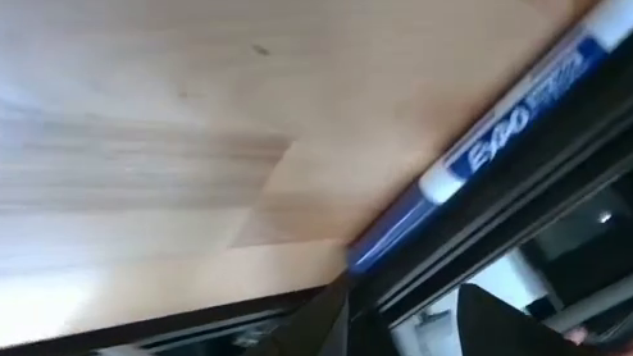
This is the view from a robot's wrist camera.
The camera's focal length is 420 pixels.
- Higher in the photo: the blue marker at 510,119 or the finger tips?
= the blue marker at 510,119
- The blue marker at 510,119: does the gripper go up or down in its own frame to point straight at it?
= up
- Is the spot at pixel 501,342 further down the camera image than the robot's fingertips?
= yes
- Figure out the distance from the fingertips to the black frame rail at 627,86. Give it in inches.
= 3.2
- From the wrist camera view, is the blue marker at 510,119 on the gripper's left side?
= no
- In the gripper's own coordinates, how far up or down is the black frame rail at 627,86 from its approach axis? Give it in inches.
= up by 2.1
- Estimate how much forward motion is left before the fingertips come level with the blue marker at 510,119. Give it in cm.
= 1.9
